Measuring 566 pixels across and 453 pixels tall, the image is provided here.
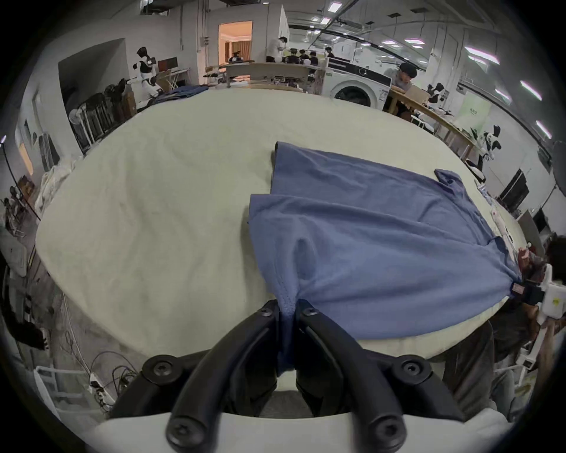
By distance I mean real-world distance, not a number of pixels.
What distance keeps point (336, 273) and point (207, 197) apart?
183 mm

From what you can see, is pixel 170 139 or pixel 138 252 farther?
pixel 170 139

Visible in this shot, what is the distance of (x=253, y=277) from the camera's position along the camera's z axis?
15.7cm

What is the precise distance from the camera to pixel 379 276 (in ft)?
0.504

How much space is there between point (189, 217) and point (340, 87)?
152.9 centimetres

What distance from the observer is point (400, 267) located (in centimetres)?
16.0

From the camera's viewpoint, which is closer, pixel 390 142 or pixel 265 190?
pixel 265 190

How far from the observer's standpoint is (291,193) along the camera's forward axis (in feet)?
0.704

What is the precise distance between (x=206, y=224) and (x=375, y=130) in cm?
60.5

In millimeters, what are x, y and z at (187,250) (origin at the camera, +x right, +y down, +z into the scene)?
(-104, 26, 162)

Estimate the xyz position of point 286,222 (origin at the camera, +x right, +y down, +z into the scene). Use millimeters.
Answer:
(3, -5, 168)

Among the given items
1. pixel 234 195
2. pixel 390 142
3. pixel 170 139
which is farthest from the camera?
pixel 390 142

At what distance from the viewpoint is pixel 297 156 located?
253 mm

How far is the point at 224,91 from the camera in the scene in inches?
26.62

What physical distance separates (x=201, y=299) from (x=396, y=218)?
24.0 centimetres

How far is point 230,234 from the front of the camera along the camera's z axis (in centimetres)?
18.0

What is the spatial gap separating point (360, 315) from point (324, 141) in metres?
0.346

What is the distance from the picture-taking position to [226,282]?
0.493 ft

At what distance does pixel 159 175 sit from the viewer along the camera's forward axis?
0.226 meters

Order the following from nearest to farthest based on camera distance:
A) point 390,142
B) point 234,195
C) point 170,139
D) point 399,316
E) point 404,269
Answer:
point 399,316
point 404,269
point 234,195
point 170,139
point 390,142

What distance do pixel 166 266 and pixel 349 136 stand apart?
1.569ft

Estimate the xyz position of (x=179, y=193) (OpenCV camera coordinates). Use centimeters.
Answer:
(-14.7, -4.7, 20.7)
